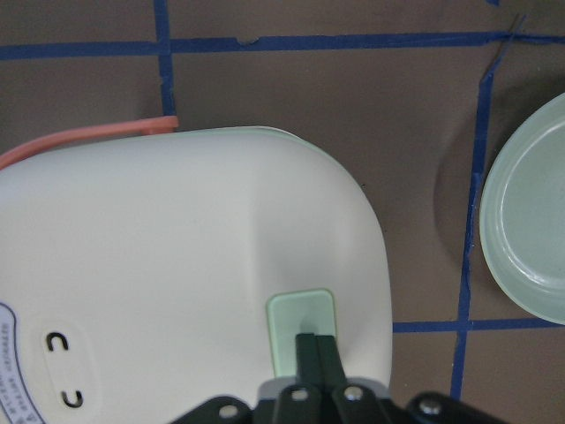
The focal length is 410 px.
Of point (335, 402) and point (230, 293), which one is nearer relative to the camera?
point (335, 402)

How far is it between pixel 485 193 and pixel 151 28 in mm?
272

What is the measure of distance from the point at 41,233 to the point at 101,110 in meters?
0.179

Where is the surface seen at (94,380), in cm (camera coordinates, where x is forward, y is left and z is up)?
(16.6, 7.7, -6.8)

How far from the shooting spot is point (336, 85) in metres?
0.302

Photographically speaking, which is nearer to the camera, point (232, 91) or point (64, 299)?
point (64, 299)

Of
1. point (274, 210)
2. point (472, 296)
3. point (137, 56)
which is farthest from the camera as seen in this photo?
point (472, 296)

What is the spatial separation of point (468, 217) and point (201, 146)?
0.819ft

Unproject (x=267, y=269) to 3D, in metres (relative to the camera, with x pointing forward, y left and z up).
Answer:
(0.154, 0.006, -0.022)

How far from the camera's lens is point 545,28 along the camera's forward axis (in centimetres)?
29.6

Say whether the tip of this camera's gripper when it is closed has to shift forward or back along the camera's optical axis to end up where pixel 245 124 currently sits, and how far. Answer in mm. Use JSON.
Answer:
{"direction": "forward", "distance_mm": 148}

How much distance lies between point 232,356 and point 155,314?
0.112ft

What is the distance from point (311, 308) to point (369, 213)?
0.043m

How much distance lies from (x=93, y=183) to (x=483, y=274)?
308mm

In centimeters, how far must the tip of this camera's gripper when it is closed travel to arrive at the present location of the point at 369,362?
2.3

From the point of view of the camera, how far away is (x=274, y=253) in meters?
0.153

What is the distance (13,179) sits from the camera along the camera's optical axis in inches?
6.05

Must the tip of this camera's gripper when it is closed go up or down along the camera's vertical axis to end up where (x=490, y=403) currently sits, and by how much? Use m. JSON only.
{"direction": "down", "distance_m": 0.115}

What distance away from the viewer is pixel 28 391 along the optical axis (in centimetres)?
16.8

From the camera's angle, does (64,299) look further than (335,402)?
Yes

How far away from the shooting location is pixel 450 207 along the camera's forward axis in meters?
0.326

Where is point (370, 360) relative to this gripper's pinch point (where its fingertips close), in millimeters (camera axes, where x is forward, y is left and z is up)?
(4, -23, -2)

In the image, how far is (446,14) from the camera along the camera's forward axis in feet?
0.959

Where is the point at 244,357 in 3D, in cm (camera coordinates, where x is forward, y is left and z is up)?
(16.1, 1.5, -5.7)

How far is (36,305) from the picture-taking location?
0.520ft

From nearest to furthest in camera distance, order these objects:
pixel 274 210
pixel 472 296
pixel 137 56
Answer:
1. pixel 274 210
2. pixel 137 56
3. pixel 472 296

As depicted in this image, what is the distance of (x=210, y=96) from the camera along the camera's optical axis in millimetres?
303
